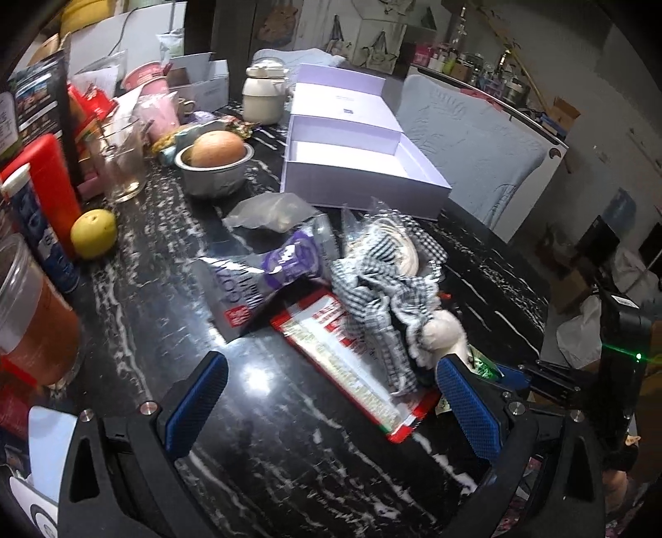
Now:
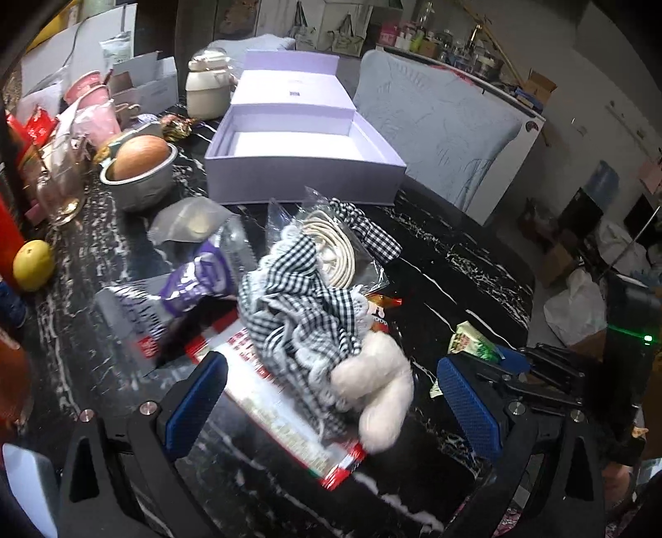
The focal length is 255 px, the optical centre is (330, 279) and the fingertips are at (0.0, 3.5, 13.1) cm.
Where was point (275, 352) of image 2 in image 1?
[378, 314]
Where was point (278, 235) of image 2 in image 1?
[356, 233]
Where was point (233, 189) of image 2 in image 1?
[304, 191]
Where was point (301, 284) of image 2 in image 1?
[389, 269]
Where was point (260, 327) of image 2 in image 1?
[359, 298]
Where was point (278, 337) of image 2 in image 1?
[377, 305]
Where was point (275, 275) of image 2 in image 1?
[370, 261]
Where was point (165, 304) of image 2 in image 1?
[266, 277]
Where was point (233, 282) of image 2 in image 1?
[322, 267]
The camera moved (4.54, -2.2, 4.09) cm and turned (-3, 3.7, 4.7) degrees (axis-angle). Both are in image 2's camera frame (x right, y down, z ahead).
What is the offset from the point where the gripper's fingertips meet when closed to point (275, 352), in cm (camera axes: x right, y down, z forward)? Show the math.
Same point in image 1: (378, 314)
Lens distortion: small
With the camera's turn undone = (378, 314) rotated by (3, -3.7, -4.7) degrees = (363, 297)
Parallax in x = 363 - 275 = 88 px
Pixels from centre = 363 - 330 = 33 px
Depth = (focal length * move right - pixels from centre * move ahead) / parallax = (255 * 4.54 - 33 * 4.09) / 88 = (1157.7 - 134.97) / 88 = 1022.73 / 88 = 11.6 cm
Right of the camera = (x - centre x) * depth / focal length = (275 - 330) * 11.6 / 255 = -2.5 cm
Down from the camera = (y - centre y) * depth / focal length = (352 - 279) * 11.6 / 255 = 3.3 cm
From the fingertips = (right, down, depth) - fingertips = (-2.5, 3.3, 11.6) - (0.0, 3.5, 13.1) = (-2.5, -0.2, -1.5) cm
If I closed now, would that point be between the fingertips? maybe
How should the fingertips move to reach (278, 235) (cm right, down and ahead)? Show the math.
Same point in image 1: (356, 233)
Lens distortion: small
With the camera's turn undone = (356, 233) rotated by (3, -3.7, -4.7) degrees = (335, 218)
Parallax in x = 335 - 278 = 57 px
Pixels from centre = 335 - 330 = 5 px
Depth = (focal length * move right - pixels from centre * move ahead) / parallax = (255 * 4.54 - 5 * 4.09) / 57 = (1157.7 - 20.45) / 57 = 1137.25 / 57 = 20.0 cm
Right of the camera: about -4.1 cm
Down from the camera: about -3.6 cm
From the fingertips = (right, down, depth) - fingertips = (-4.1, -3.6, 20.0) - (0.0, 3.5, 13.1) = (-4.1, -7.1, 6.9) cm
If I closed now, would that point be between the fingertips? no
